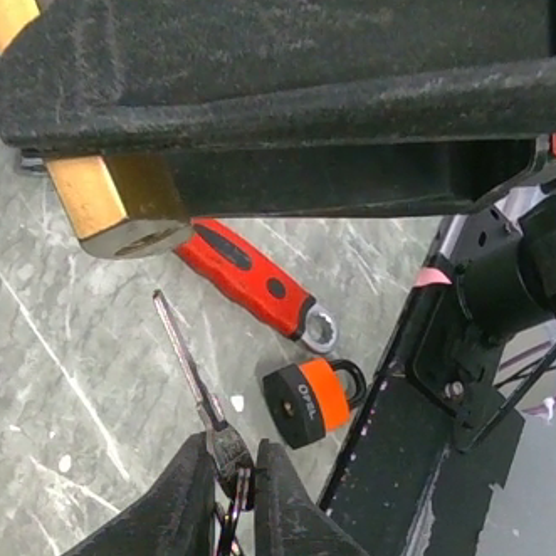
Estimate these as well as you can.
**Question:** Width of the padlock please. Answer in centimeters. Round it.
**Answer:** 4 centimetres.

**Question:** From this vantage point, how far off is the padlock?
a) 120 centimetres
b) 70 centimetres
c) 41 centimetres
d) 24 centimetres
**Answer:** c

